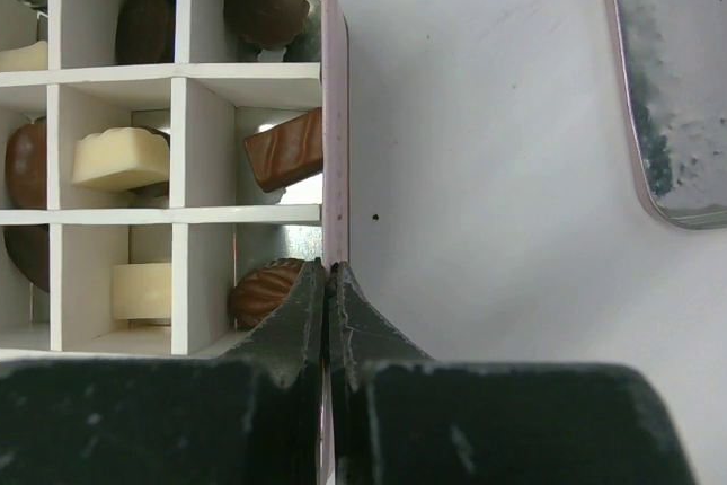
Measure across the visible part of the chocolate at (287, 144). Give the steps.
True size ≈ 2.1 cm
Edges: (279, 124), (303, 180)
Apparent size = √((303 − 279)² + (180 − 124)²) = 61 px
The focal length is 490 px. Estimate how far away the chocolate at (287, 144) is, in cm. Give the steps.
Distance from the camera = focal length × true size ÷ apparent size = 490 × 2.1 ÷ 61 = 16.9 cm
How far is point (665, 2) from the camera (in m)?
0.215
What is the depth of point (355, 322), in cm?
9.4
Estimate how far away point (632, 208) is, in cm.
21.6
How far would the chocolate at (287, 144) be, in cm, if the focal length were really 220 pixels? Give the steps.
Distance from the camera = focal length × true size ÷ apparent size = 220 × 2.1 ÷ 61 = 7.6 cm
